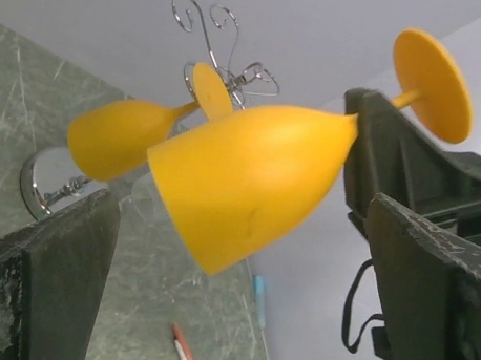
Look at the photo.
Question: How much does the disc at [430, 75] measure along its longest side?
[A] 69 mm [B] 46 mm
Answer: A

